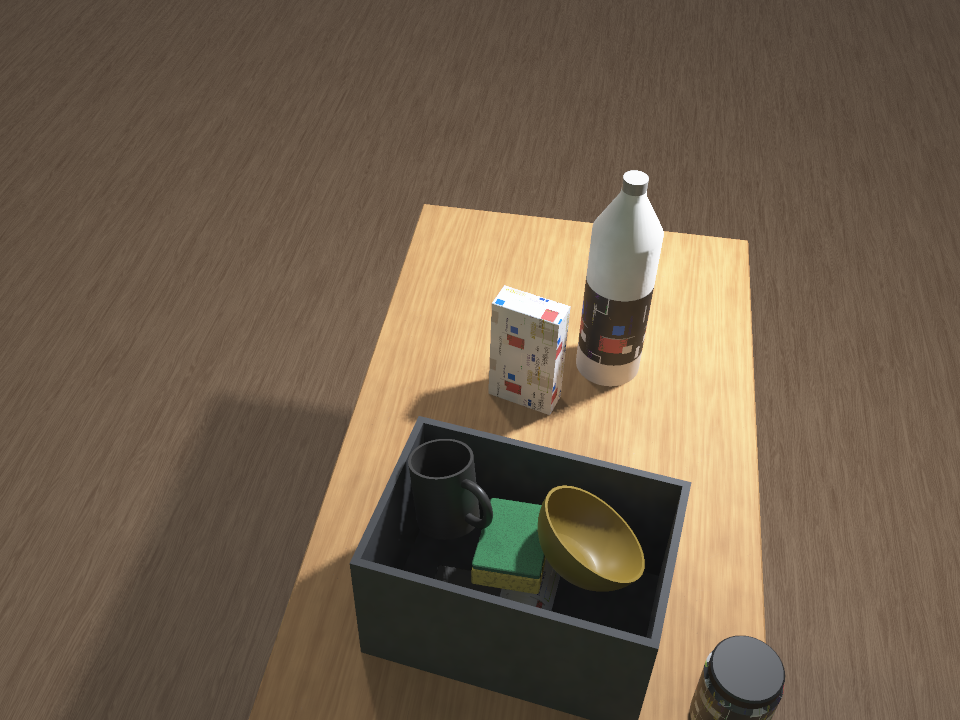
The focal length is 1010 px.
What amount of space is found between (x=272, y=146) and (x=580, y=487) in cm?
233.1

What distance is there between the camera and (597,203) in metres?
2.966

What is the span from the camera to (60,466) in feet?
7.324

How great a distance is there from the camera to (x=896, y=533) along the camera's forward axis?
7.047 ft

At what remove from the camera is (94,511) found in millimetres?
2148

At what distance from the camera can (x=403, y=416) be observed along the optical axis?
1.331 meters

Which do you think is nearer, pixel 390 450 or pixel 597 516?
pixel 597 516

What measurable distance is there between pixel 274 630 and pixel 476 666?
102.7 cm

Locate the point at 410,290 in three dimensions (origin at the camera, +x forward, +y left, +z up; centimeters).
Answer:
(151.0, 10.4, 10.4)

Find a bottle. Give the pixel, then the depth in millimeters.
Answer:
(619, 285), 1250 millimeters

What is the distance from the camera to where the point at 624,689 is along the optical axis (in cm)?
97.7

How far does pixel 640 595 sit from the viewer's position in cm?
114.2

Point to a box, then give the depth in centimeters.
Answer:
(527, 349), 127.3 centimeters

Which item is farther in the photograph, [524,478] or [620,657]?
[524,478]

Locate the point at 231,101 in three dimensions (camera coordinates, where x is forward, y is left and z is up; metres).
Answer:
(3.328, 0.821, 0.854)

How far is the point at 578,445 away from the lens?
4.269ft

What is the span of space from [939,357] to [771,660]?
1813mm

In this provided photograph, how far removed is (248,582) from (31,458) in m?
0.619

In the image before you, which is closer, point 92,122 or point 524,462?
point 524,462
